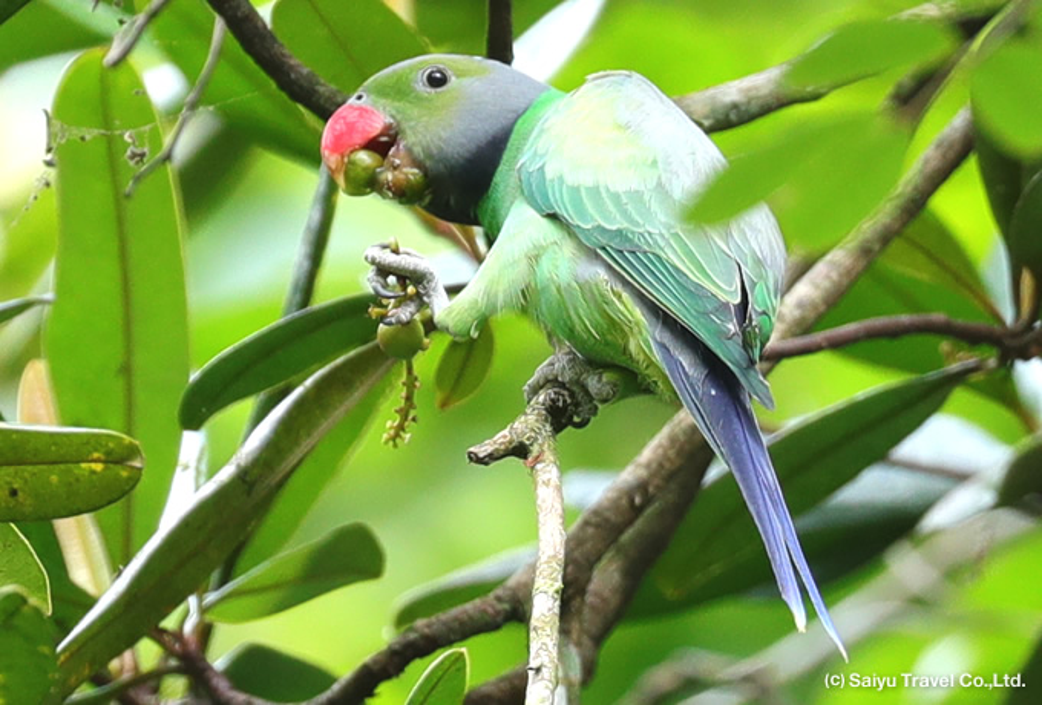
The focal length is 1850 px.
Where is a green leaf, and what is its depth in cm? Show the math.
Location: (118, 284)
Edge pixels: (100, 49), (137, 546)
Size in pixels = sqrt((137 - 100)^2 + (546 - 49)^2) = 498 px
True size: about 20.2 cm
Depth = focal length * true size / size in pixels = 1850 * 20.2 / 498 = 75.0 cm
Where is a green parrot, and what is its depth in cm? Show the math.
Location: (584, 249)
Edge pixels: (396, 65), (842, 644)
Size in pixels = sqrt((842 - 396)^2 + (644 - 65)^2) = 731 px
True size: about 29.3 cm
Depth = focal length * true size / size in pixels = 1850 * 29.3 / 731 = 74.2 cm
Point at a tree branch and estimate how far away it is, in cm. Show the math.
Location: (684, 428)
Edge pixels: (481, 704), (964, 111)
Size in pixels = sqrt((964 - 481)^2 + (704 - 111)^2) = 765 px
True size: about 34.2 cm
Depth = focal length * true size / size in pixels = 1850 * 34.2 / 765 = 82.7 cm
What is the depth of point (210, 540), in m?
0.719
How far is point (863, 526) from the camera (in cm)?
86.4
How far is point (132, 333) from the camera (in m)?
0.756
